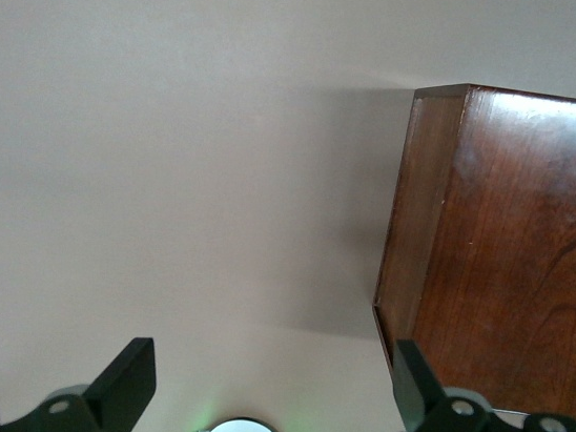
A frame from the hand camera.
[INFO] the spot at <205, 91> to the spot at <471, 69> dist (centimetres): 37.7
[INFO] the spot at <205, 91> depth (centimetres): 58.7
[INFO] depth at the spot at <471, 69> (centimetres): 55.4
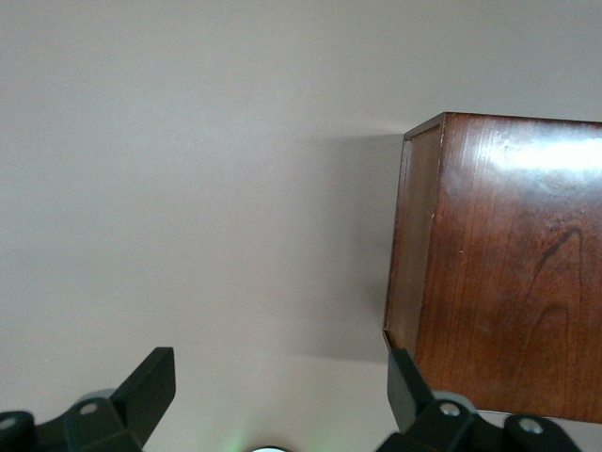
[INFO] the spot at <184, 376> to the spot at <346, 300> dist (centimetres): 33.6
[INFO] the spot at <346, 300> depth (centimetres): 64.2
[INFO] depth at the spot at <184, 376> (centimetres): 68.0
